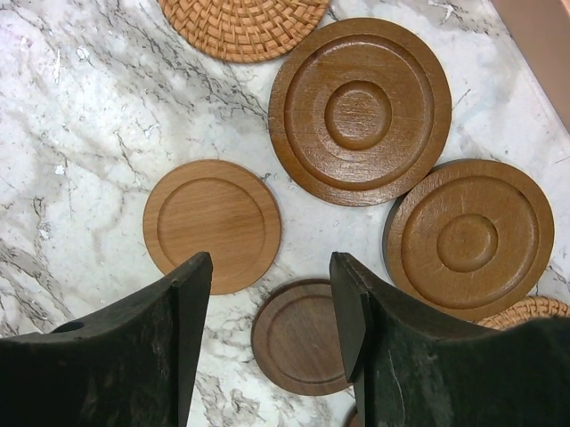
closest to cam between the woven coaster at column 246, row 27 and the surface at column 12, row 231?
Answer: The woven coaster at column 246, row 27
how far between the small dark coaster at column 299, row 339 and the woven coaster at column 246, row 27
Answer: 0.203m
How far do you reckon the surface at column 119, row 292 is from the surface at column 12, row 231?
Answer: 0.080m
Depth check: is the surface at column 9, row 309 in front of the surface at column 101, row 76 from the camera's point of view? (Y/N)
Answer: N
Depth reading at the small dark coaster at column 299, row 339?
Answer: 0.244m
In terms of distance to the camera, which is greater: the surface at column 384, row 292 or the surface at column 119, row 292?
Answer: The surface at column 119, row 292
